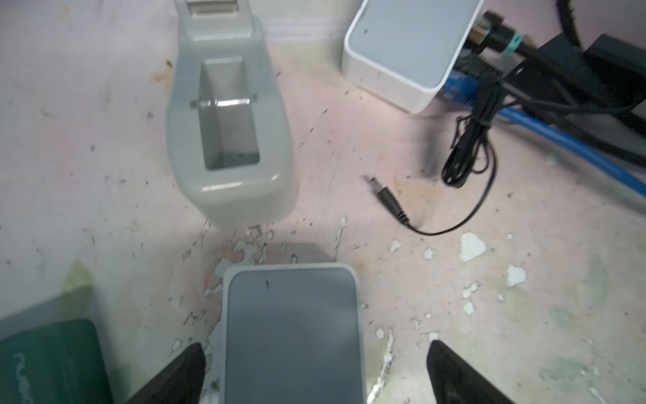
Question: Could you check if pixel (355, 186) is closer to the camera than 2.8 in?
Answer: Nope

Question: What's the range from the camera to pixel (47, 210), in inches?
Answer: 5.2 in

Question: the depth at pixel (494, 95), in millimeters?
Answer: 135 mm

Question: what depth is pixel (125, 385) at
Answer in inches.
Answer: 4.7 in

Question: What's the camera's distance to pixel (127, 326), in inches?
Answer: 4.9 in

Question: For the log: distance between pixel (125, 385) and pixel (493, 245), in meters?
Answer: 0.237 m

